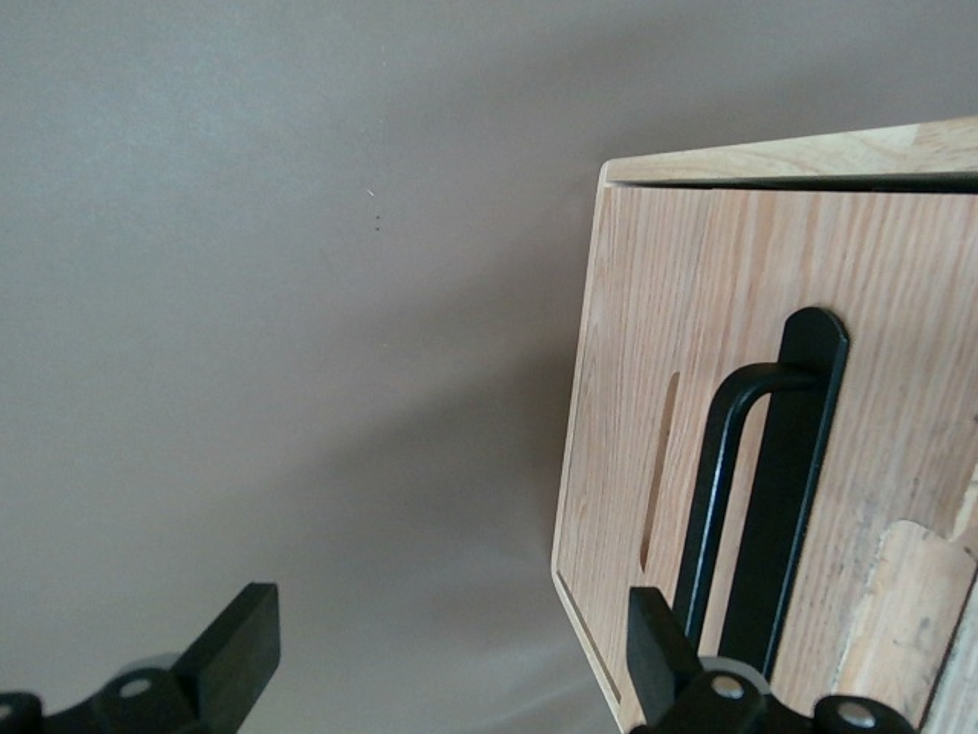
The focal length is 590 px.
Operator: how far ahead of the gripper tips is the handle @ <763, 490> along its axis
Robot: Around 2.3 inches
